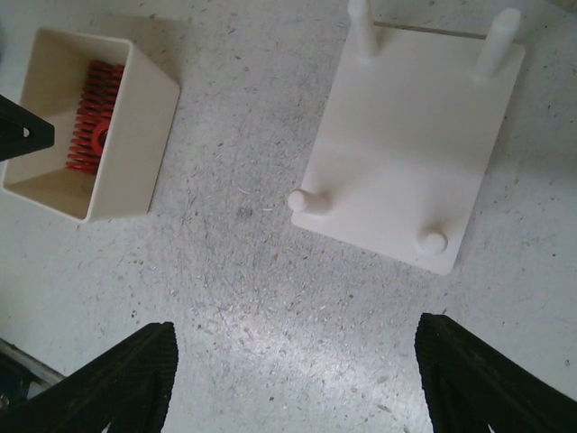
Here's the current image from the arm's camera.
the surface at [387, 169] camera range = 25cm
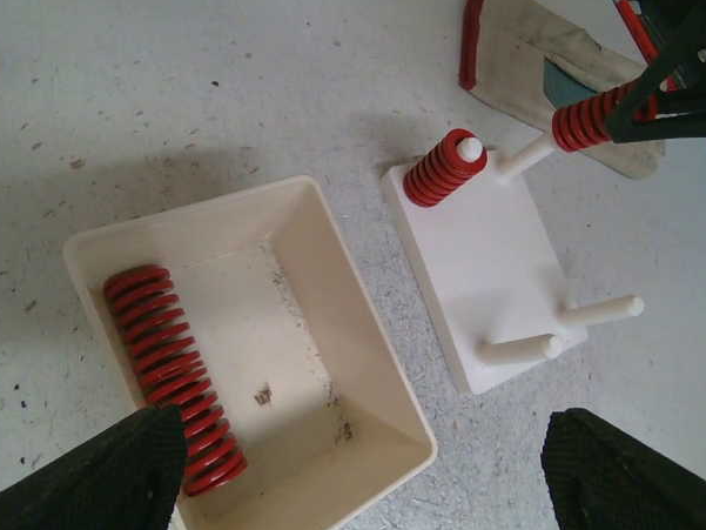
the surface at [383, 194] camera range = 32cm
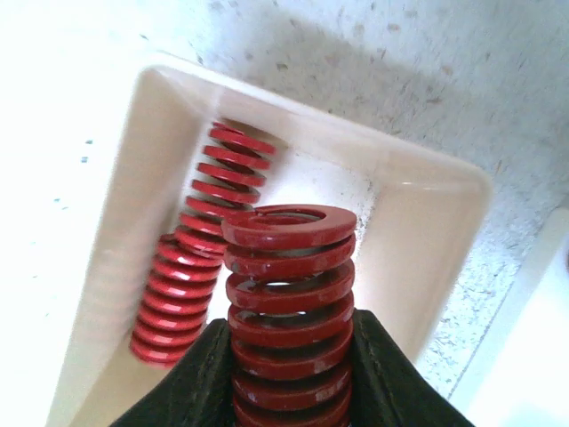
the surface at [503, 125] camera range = 17cm
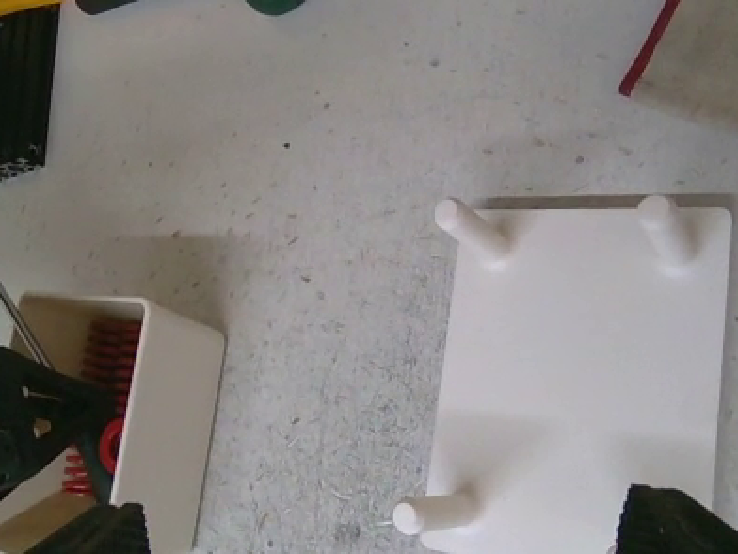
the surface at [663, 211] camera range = 26cm
